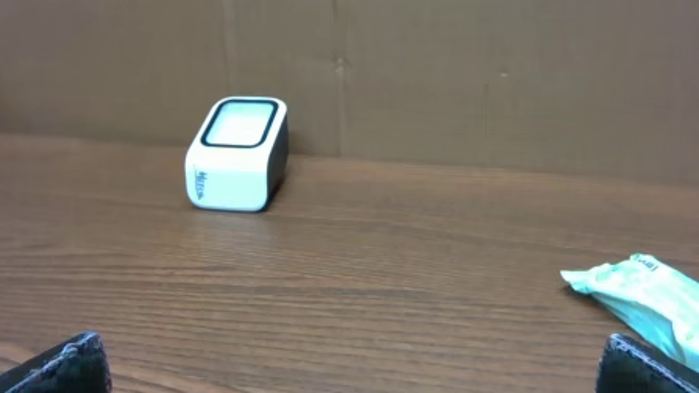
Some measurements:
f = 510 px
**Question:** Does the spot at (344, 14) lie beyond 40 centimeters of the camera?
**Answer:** yes

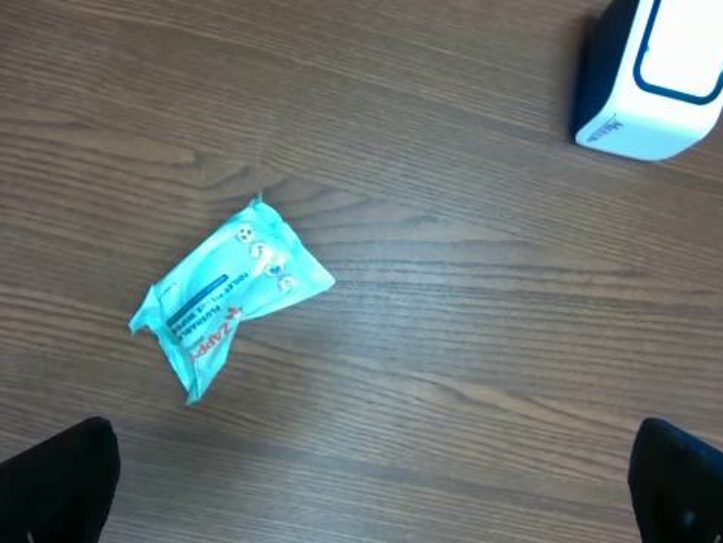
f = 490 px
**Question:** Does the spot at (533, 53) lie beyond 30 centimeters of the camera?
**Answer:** yes

